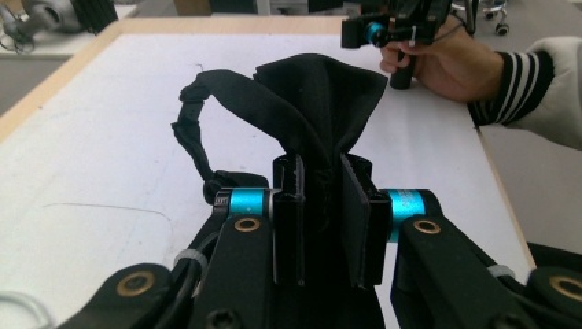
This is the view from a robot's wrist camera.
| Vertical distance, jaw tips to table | 12.2 centimeters |
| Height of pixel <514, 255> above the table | 0.0 centimeters |
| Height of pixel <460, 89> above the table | 1.8 centimeters |
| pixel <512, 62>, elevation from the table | 5.0 centimeters |
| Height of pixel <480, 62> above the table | 5.1 centimeters |
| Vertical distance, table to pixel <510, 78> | 3.9 centimeters |
